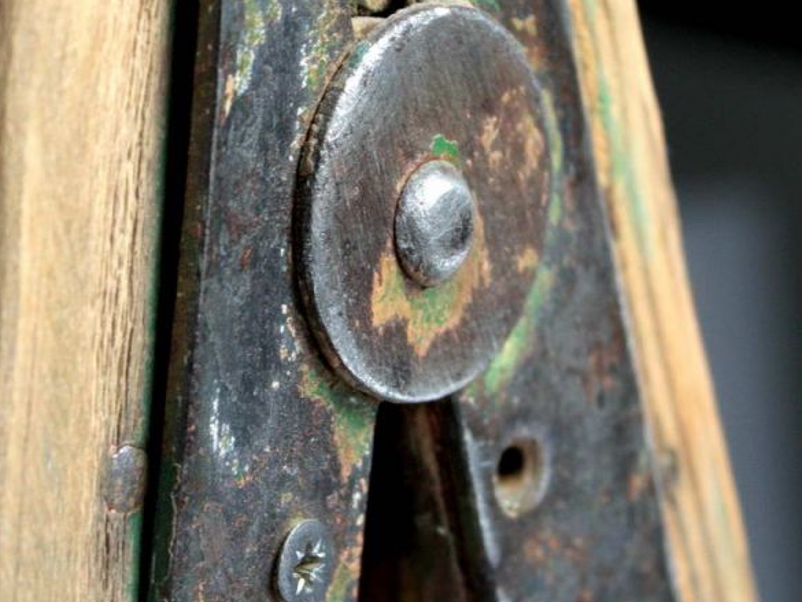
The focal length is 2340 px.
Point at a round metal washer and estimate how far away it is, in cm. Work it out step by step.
Location: (366, 180)
Edges: (394, 399), (448, 7)
Apparent size = √((448 - 394)² + (399 - 7)²) = 396 px
True size ≈ 3.1 cm
Depth = focal length · true size / apparent size = 2340 · 3.1 / 396 = 18.3 cm
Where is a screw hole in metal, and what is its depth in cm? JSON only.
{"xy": [520, 476], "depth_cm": 20.0}
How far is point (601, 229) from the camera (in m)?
0.204
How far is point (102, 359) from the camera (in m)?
0.167
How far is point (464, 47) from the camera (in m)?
0.184
